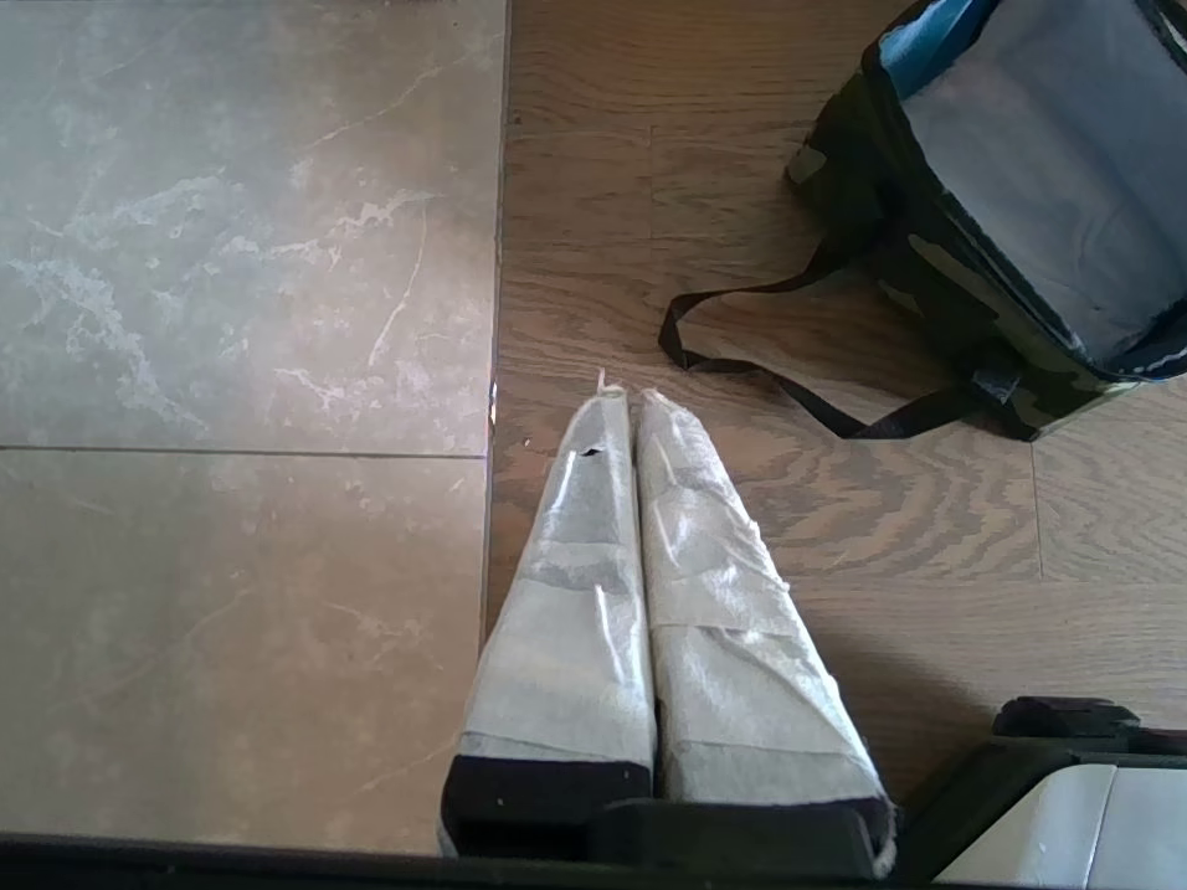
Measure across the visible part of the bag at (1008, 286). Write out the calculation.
Actual span ≈ 26.7 cm
Endpoints: (848, 84), (1100, 401)
Apparent span = sqrt((1100 - 848)^2 + (401 - 84)^2) = 405 px
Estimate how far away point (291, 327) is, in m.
0.69
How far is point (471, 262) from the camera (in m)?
0.70
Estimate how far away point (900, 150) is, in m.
0.52
